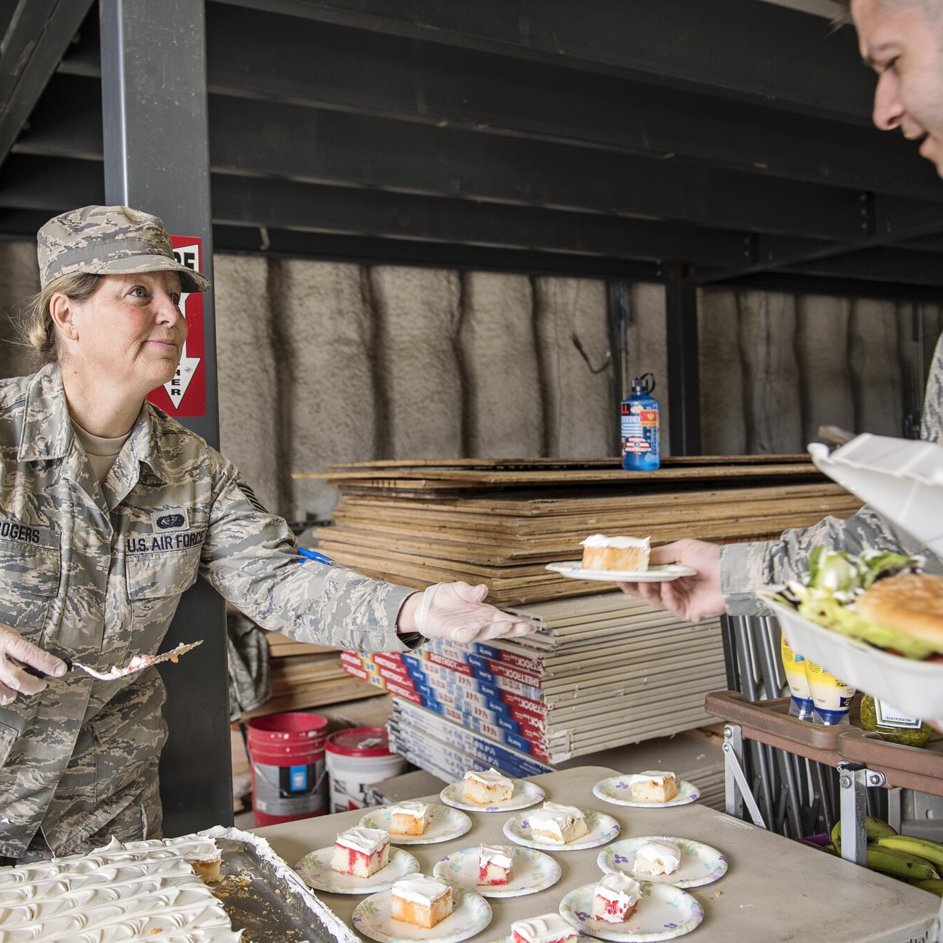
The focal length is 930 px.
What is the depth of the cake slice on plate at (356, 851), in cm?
197.3
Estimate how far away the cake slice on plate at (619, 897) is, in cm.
176.6
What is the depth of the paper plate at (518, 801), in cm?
238.9
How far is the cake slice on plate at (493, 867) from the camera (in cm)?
193.4
